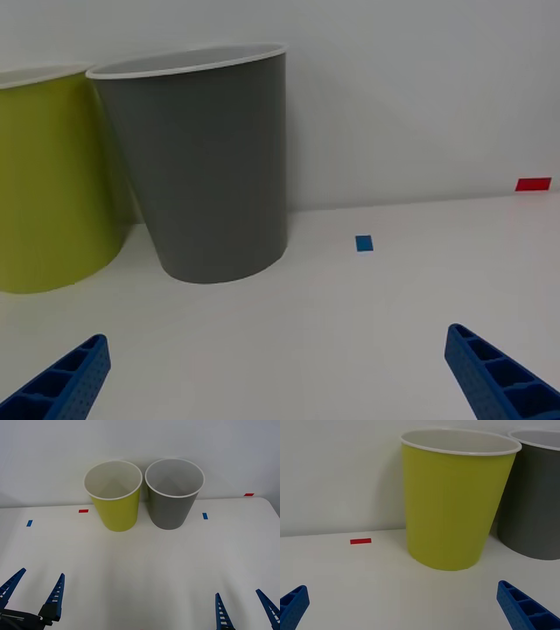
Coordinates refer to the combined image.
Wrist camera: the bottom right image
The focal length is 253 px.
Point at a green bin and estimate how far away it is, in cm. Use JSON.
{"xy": [455, 499], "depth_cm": 39.1}
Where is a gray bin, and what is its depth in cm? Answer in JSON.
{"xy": [538, 499], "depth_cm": 46.0}
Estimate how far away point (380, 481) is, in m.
0.546
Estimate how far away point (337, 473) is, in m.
0.520
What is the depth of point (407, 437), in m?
0.468
